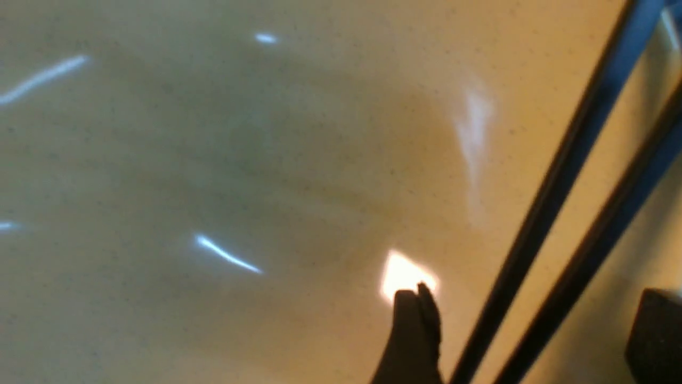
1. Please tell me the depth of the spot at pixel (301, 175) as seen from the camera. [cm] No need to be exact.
18cm
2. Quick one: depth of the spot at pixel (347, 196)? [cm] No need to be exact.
18cm
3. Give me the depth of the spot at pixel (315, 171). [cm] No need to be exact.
18cm
